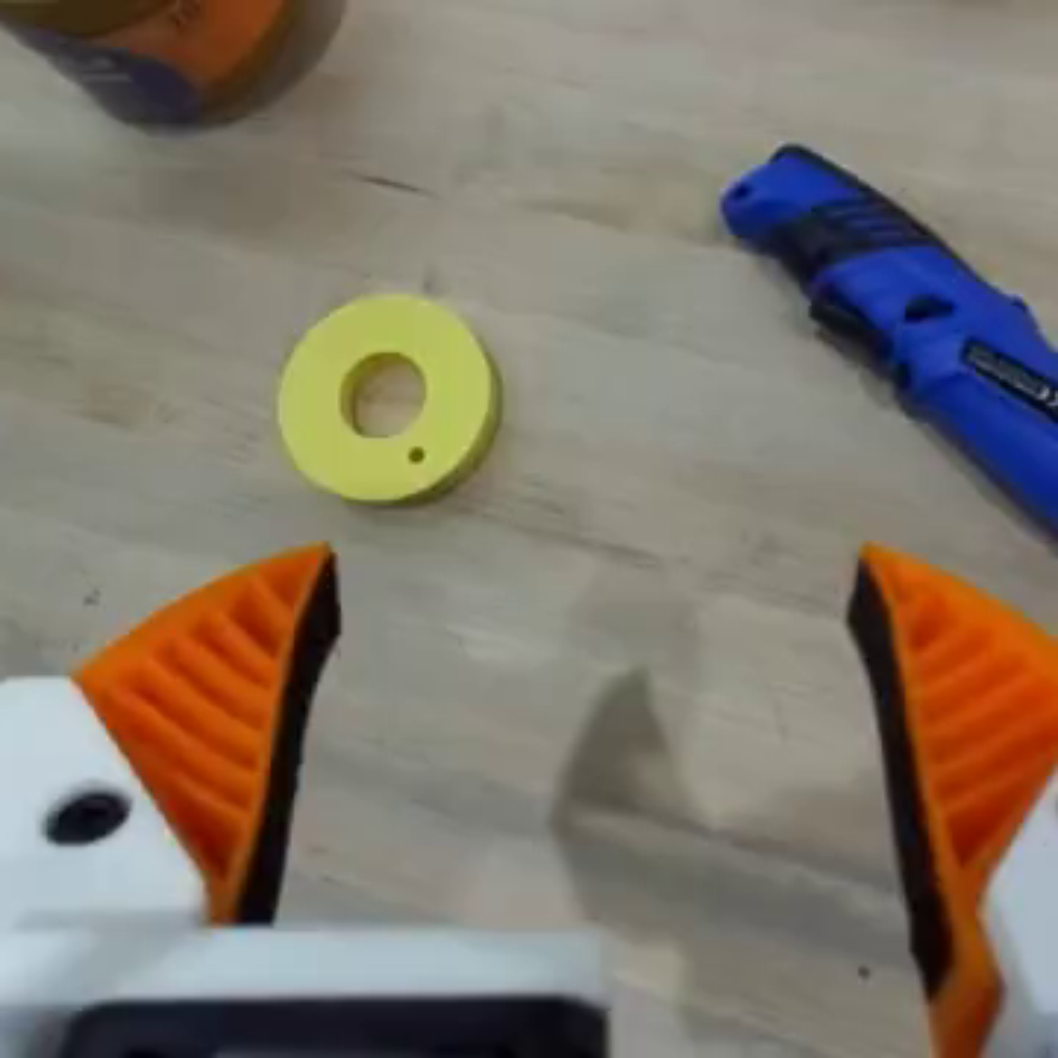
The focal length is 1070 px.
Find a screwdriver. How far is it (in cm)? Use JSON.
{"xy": [965, 348], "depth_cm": 38.2}
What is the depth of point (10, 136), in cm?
51.4
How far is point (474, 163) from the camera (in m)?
0.472
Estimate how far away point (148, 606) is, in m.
0.449
